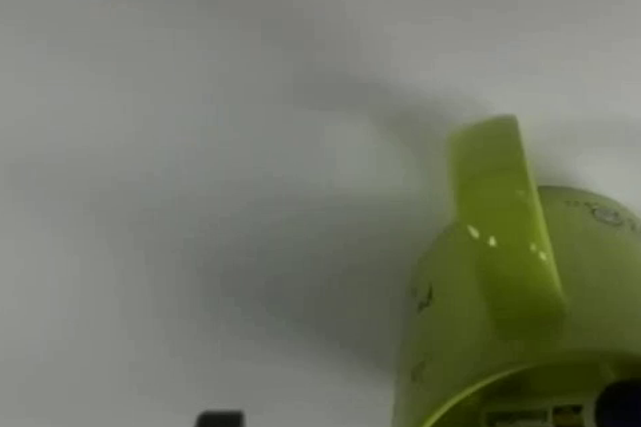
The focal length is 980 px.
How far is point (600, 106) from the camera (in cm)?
27.7
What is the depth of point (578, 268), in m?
0.237
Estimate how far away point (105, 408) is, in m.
0.350
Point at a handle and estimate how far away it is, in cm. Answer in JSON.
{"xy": [501, 220], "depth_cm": 21.1}
